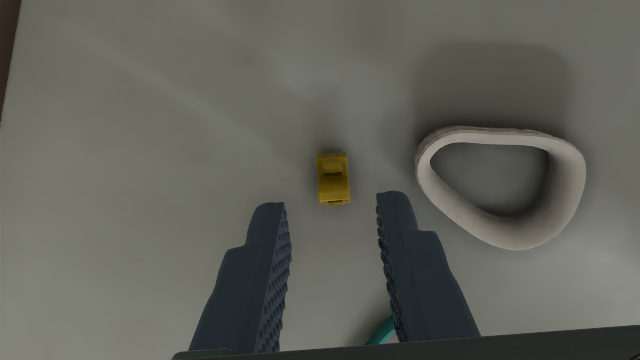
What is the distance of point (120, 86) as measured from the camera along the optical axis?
0.579 feet

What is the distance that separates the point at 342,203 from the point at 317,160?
1.9 cm

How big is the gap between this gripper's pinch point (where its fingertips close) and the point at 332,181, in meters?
0.020

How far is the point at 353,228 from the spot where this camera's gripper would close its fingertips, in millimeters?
37

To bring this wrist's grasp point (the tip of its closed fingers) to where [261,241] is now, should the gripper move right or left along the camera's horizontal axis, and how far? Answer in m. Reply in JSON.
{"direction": "left", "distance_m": 0.021}

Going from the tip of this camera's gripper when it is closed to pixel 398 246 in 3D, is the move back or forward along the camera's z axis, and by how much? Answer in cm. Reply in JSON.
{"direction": "back", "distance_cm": 3.8}

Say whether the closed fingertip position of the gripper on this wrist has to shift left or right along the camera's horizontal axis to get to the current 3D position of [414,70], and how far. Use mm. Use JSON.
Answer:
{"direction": "right", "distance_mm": 30}

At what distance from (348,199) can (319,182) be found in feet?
0.052

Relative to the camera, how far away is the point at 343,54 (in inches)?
6.69

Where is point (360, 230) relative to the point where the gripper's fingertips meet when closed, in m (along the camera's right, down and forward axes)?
(0.013, 0.007, 0.035)

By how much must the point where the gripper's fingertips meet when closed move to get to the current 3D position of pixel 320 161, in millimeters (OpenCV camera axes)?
(-4, -22, 17)

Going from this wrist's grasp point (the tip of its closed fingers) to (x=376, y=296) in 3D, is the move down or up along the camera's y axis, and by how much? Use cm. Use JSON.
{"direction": "down", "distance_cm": 3.8}

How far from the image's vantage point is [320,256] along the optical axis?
0.204m

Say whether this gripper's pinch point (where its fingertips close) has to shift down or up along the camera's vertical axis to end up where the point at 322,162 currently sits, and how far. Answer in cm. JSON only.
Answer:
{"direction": "up", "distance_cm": 2.2}

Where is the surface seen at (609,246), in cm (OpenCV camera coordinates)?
(12.4, 2.8, 19.9)

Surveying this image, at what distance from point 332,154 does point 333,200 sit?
0.021m

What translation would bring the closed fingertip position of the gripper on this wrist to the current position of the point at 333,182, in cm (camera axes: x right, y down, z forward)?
(0.1, -1.4, 1.4)

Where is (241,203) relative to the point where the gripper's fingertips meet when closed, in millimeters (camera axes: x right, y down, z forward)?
(-37, -5, 32)

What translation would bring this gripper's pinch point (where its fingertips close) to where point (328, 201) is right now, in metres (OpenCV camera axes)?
(-0.001, -0.006, 0.018)

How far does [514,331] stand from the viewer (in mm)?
217
